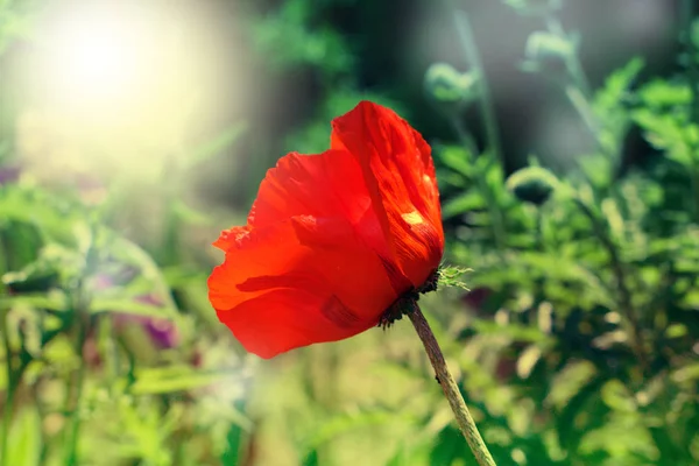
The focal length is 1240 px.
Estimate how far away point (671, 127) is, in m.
0.592
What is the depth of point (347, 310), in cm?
40.0
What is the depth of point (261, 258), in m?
0.396
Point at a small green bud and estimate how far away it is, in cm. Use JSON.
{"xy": [450, 86], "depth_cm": 69.9}
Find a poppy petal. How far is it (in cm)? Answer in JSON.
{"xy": [299, 286], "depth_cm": 40.4}
